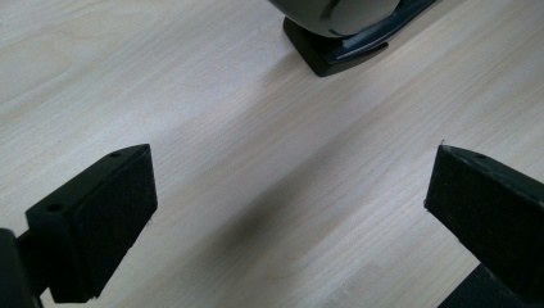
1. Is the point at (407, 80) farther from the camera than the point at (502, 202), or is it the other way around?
I think the point at (407, 80).
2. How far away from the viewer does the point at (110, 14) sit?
Approximately 16.5cm.
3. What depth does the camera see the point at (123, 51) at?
Close to 16.1cm.
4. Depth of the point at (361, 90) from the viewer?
It's about 17.0cm away.
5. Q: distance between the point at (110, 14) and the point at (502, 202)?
roughly 20.4cm
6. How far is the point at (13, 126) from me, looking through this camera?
It's roughly 14.7cm from the lens.
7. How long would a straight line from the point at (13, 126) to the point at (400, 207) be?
Around 21.6cm, point to point.
